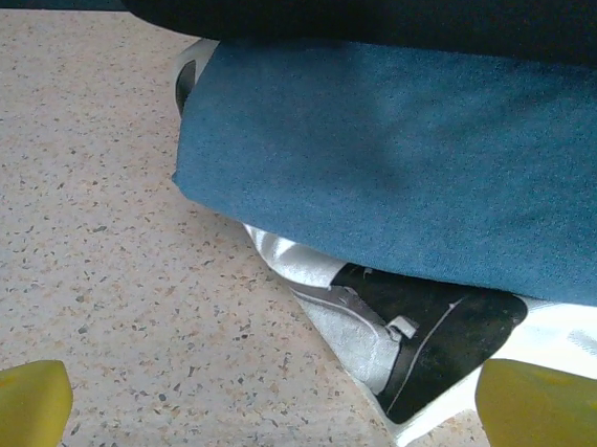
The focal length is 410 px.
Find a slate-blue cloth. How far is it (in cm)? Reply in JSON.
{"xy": [442, 166], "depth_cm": 14.3}
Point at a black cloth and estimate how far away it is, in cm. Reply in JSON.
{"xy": [526, 16], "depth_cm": 13.5}
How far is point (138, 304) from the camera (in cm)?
19.7
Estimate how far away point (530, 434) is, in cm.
7.6
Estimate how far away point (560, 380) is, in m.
0.077
